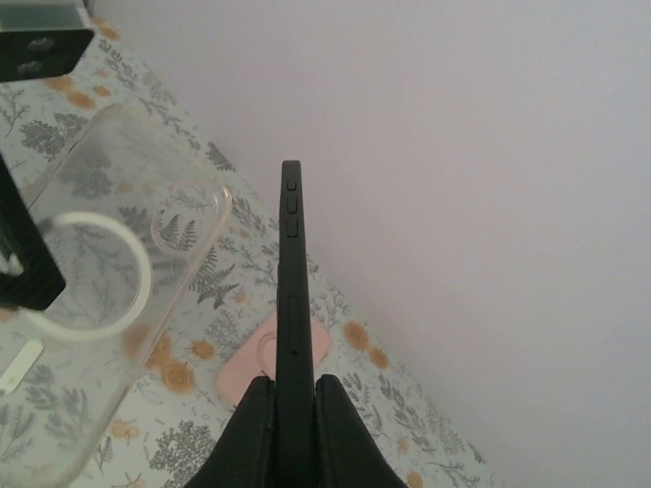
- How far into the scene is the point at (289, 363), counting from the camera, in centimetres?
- Around 9.1 centimetres.
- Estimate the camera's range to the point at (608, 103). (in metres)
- The depth is 0.379 metres.
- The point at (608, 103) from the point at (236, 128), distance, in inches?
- Around 16.5 inches.
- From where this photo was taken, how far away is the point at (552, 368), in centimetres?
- 48.2 centimetres, roughly.
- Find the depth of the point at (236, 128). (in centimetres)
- Roughly 59.4 centimetres from the viewpoint.
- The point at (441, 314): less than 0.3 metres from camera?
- no
